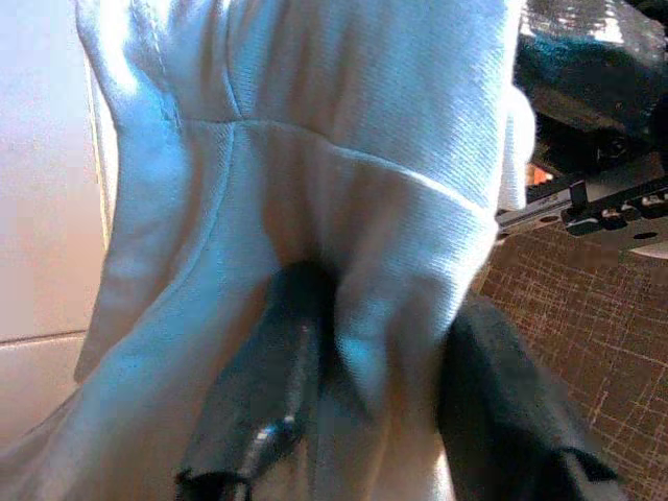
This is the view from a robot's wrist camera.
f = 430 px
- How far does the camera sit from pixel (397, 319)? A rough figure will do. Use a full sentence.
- The depth at pixel (397, 319) is 69 mm.
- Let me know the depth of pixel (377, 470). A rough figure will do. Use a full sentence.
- Pixel (377, 470) sits 81 mm from the camera.
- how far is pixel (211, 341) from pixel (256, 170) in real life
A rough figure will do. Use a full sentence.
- The distance of pixel (256, 170) from pixel (211, 341) is about 39 mm.
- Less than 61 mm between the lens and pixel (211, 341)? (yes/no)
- No
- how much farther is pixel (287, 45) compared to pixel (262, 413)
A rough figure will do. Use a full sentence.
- The front-to-back separation from pixel (262, 413) back to pixel (287, 45) is 21 mm.
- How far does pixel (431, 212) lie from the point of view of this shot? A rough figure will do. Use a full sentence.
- Pixel (431, 212) appears at a camera distance of 63 mm.
